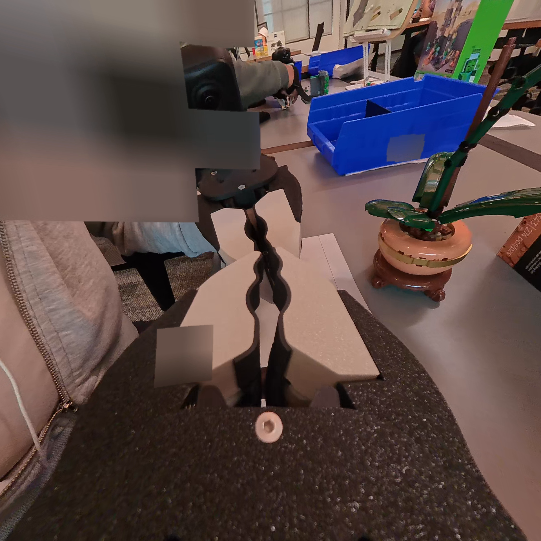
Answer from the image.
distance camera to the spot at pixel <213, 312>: 8.3 cm
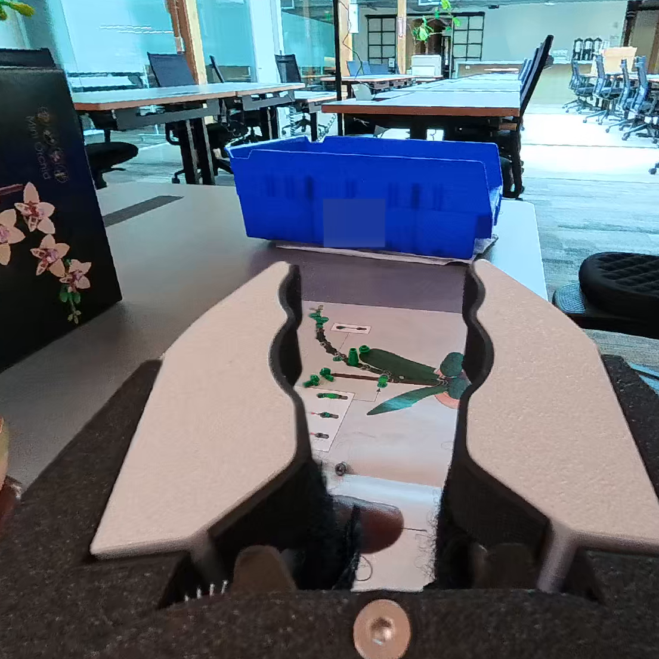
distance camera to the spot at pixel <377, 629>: 5.4 cm
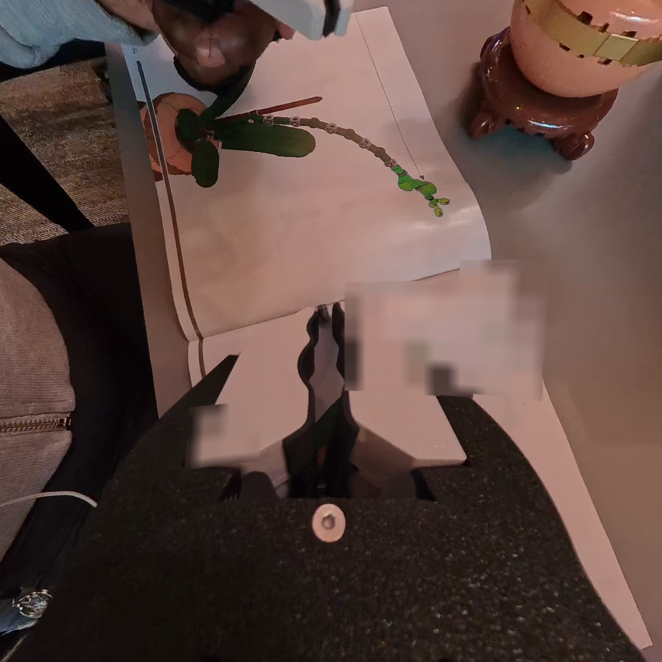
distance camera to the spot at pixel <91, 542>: 5.0 cm
